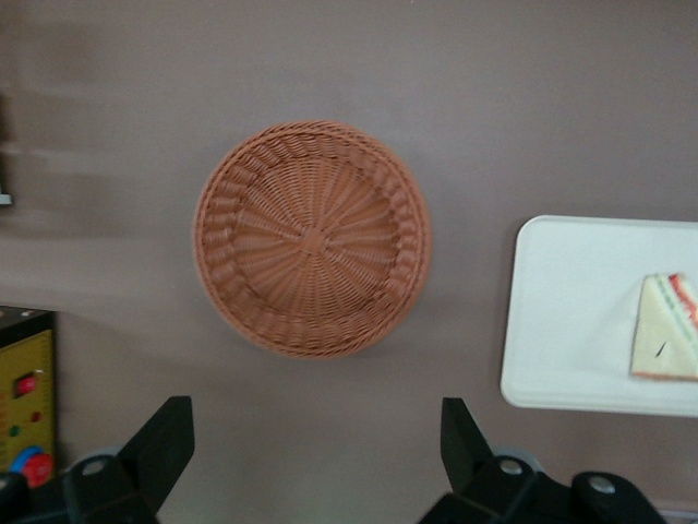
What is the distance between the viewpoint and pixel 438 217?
56.5 cm

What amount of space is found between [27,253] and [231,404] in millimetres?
357

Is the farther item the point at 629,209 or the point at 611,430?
the point at 611,430

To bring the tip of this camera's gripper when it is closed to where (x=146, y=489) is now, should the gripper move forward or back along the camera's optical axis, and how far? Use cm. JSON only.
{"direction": "back", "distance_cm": 4.7}

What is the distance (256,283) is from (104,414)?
315 mm

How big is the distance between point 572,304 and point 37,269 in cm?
74.7

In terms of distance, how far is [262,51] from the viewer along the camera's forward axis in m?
0.541

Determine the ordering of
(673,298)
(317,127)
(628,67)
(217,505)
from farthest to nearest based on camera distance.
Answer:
(217,505), (673,298), (628,67), (317,127)

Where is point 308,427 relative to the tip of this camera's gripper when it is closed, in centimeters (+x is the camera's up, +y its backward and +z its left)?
(-18.1, -45.3, 5.2)

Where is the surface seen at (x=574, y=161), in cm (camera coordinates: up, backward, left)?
(13.9, -54.9, -29.0)

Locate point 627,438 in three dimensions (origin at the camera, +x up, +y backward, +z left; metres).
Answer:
(-0.245, -0.603, -0.396)

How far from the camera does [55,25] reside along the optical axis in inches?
21.48

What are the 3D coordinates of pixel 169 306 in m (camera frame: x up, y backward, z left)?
(-0.054, -0.597, 0.258)

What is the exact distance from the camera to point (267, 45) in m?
0.540

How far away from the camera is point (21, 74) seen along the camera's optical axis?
55.6 cm

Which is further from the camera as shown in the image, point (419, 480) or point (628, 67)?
point (419, 480)

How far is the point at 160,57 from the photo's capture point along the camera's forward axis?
1.793 ft

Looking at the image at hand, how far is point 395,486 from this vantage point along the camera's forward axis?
2.054 feet

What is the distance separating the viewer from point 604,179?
1.808ft

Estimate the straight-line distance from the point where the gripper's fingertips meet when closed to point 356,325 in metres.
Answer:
0.393

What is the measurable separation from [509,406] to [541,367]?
72mm

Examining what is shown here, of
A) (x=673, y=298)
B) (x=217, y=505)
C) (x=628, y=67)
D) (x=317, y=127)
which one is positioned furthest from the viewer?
(x=217, y=505)

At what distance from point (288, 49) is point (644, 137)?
1.546 feet

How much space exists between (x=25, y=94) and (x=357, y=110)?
0.441m

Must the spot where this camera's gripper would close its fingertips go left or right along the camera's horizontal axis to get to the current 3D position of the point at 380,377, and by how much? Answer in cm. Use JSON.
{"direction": "right", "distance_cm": 5.2}

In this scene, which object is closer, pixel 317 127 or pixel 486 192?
pixel 317 127

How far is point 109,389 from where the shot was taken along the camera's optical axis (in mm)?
619
